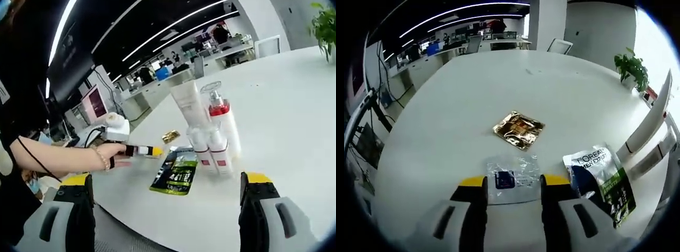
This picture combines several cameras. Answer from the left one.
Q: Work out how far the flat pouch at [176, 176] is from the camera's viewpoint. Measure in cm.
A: Around 30.3 centimetres.
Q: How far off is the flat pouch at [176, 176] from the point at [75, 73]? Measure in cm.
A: 77.7 centimetres
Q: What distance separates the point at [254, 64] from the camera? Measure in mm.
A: Approximately 677 millimetres.
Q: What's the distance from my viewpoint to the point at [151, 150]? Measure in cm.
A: It's 37.4 centimetres away.
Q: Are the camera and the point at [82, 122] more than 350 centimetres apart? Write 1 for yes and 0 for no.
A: 1
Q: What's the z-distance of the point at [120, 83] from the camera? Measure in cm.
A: Its depth is about 507.4 centimetres.
